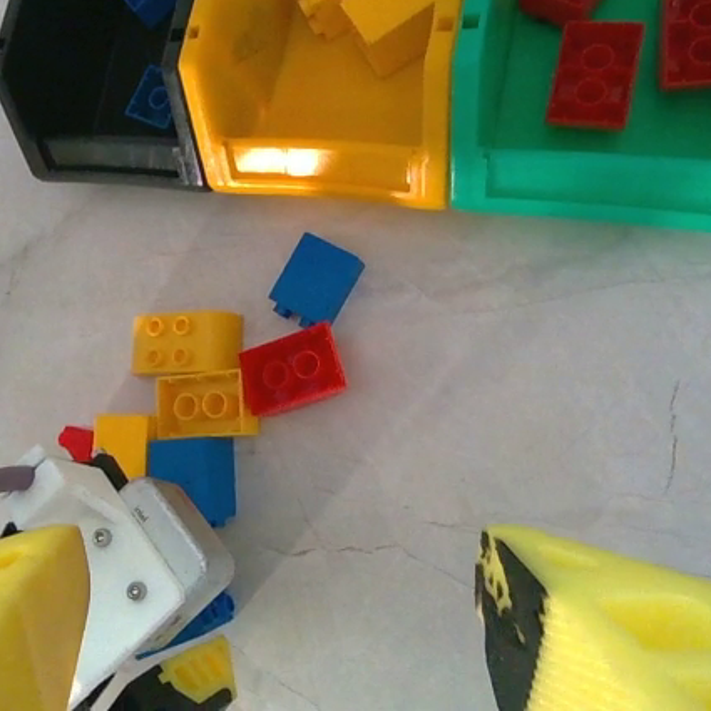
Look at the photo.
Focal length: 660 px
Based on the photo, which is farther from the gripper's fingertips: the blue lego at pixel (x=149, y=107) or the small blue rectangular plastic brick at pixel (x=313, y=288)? the blue lego
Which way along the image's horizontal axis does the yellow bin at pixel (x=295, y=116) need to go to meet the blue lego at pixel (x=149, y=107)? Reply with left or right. left
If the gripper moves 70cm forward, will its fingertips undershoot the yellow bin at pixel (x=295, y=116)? no
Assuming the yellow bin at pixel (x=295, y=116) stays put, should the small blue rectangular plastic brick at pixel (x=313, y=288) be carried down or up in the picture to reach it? up
